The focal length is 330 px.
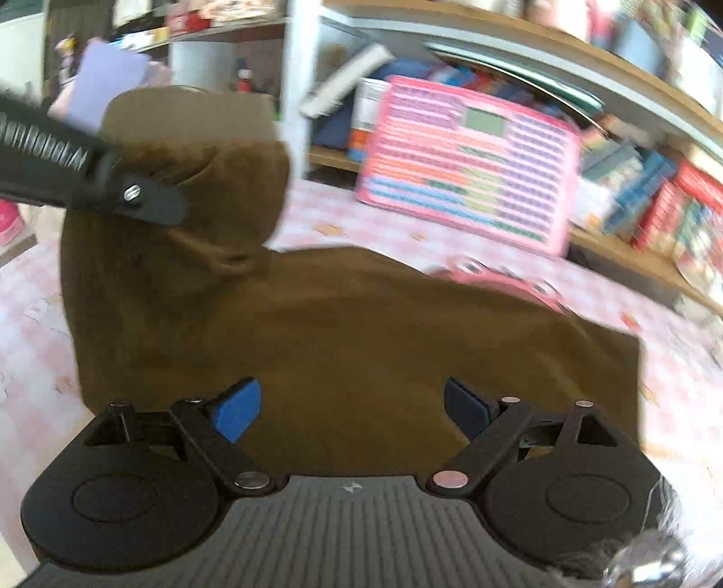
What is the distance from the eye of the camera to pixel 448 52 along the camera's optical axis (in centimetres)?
39.7

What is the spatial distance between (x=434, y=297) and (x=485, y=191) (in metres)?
0.271

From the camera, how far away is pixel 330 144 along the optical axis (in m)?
0.588

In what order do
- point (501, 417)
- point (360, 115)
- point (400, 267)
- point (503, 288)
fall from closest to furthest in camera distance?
point (501, 417) → point (400, 267) → point (503, 288) → point (360, 115)

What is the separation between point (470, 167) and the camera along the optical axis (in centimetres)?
43.6

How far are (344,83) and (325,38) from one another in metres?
0.173

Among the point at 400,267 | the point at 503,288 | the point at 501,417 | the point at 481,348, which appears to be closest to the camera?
the point at 501,417

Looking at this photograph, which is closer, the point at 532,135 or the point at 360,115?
the point at 532,135

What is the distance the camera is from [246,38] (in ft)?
2.183

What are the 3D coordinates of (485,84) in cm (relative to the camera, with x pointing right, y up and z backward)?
(21.9, 34.7, -42.9)

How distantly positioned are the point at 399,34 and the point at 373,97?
0.962 feet

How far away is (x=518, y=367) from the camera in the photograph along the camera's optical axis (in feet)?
0.715

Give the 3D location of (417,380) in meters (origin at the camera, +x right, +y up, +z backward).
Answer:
(0.043, -0.050, -0.207)

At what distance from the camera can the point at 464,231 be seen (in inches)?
17.75

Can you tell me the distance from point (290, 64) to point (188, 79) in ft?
1.397

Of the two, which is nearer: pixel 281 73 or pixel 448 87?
pixel 448 87

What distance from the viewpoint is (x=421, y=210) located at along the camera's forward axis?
46.0 centimetres

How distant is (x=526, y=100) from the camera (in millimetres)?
408

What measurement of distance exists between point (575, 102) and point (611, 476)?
20.66 inches

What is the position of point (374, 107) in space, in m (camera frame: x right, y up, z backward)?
(0.038, 0.301, -0.463)

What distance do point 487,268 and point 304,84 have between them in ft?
1.313

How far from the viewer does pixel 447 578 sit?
3.4 cm

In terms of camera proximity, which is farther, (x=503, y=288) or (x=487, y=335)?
(x=503, y=288)
